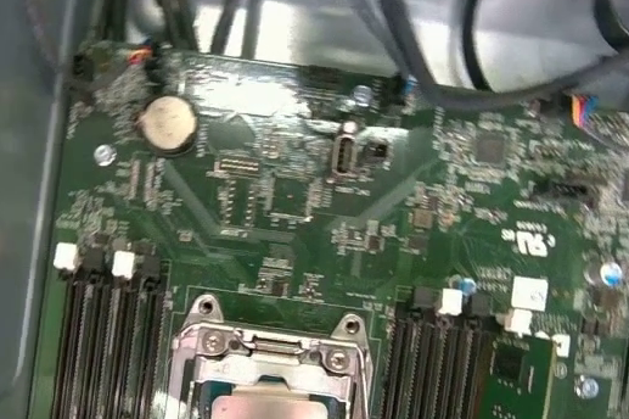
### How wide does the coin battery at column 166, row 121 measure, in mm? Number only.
20

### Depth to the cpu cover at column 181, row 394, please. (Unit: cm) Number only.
18.2

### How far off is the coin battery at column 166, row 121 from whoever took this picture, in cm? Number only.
17.9

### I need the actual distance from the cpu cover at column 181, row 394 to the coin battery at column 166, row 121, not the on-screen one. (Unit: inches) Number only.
4.0

